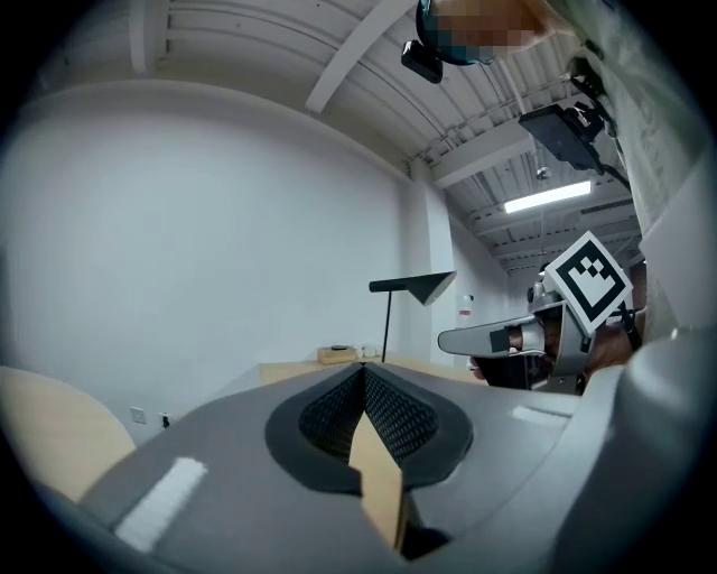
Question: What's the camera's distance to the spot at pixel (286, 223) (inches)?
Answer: 39.0

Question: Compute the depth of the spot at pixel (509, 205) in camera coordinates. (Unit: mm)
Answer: 1629

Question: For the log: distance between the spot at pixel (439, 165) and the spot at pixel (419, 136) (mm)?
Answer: 457

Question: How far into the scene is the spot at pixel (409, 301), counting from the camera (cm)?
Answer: 160.5

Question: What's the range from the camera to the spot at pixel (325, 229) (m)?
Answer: 1.153

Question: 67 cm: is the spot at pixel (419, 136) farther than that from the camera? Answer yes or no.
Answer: Yes.

